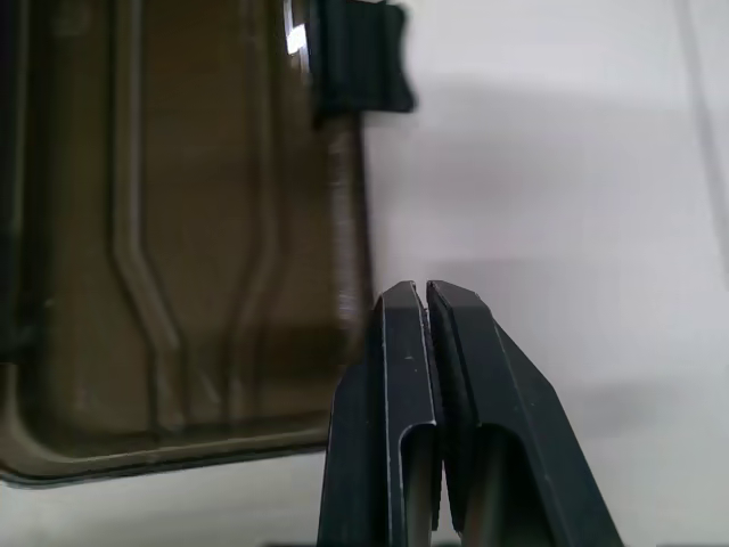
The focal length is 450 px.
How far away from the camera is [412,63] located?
0.14 meters

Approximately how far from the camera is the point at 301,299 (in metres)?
0.11

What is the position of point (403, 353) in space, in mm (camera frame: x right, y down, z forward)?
(7, 12, 69)

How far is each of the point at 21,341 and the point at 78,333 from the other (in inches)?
0.45

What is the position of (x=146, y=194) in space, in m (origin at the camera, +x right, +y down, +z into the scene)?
(-0.052, -0.019, 0.109)

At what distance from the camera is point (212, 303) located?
109 mm

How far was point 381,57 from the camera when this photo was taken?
0.435ft

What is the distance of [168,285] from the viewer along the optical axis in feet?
0.35

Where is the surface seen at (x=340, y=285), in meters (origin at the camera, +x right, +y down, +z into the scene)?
(-0.005, 0.003, 0.116)

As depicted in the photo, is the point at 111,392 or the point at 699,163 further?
the point at 699,163

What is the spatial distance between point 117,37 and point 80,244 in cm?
5.7

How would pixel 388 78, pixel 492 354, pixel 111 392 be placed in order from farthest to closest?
pixel 388 78
pixel 111 392
pixel 492 354

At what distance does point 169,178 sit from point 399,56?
3.05 inches

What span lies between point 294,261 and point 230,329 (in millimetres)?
23

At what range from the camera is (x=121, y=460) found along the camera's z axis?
3.74 inches

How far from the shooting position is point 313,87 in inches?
4.99

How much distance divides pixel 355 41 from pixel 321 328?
3.33 inches

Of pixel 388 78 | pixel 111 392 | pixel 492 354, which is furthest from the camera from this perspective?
pixel 388 78

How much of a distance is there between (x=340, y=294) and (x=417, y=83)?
7.1cm

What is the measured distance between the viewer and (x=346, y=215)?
12.2 cm

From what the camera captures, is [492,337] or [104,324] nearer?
[492,337]

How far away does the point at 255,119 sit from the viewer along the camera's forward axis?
4.81 inches

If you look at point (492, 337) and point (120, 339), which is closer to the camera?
point (492, 337)
